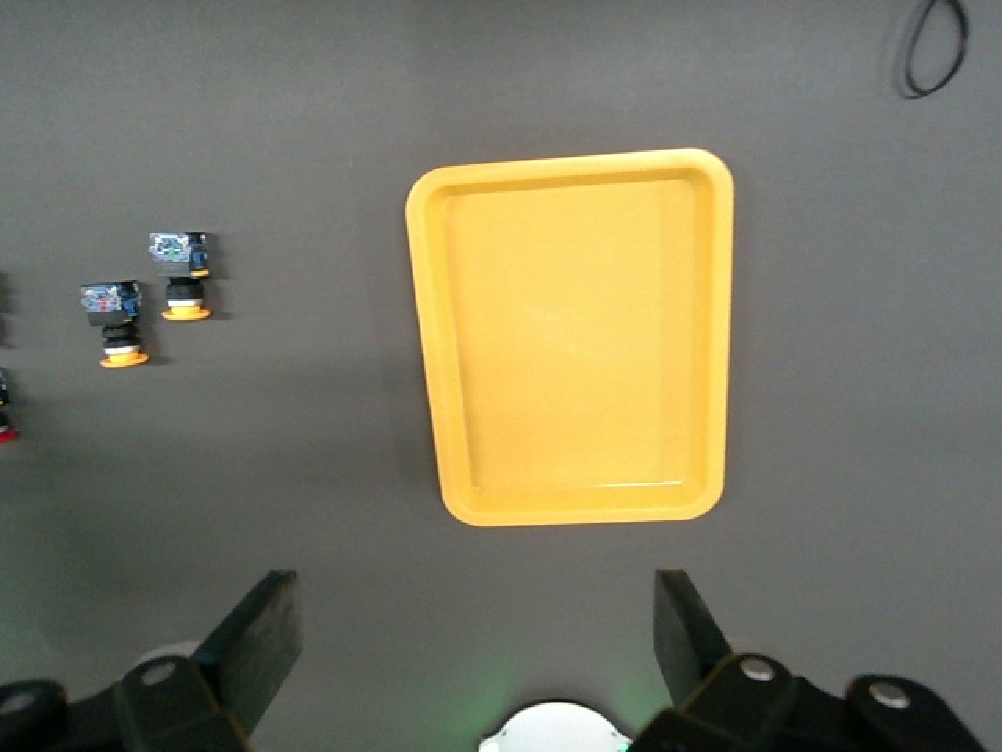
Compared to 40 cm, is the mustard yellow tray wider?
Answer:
no
